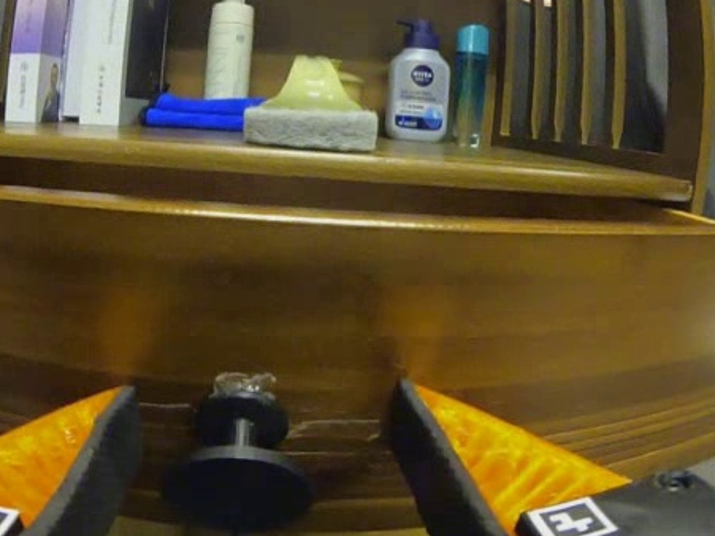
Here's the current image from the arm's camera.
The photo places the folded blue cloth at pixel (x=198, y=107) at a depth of 39.1 cm.
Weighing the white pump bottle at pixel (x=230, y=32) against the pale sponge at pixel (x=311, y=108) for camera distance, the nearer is the pale sponge.
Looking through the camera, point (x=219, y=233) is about 12.8 cm away.
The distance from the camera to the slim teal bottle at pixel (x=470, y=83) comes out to 49.1 cm.
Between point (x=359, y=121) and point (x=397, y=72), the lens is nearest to point (x=359, y=121).
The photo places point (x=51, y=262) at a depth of 12.4 cm.
